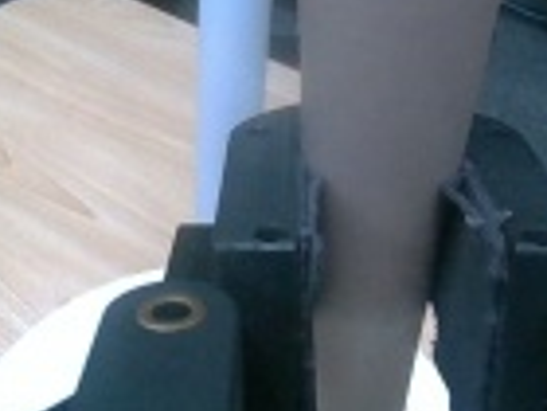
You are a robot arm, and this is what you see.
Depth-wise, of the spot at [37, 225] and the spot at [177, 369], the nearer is the spot at [177, 369].
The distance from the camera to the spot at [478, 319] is 3.2 in.
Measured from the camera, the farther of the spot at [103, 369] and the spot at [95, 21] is the spot at [95, 21].
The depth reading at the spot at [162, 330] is 2.7 in.
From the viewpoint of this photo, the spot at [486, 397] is 3.2 in away.
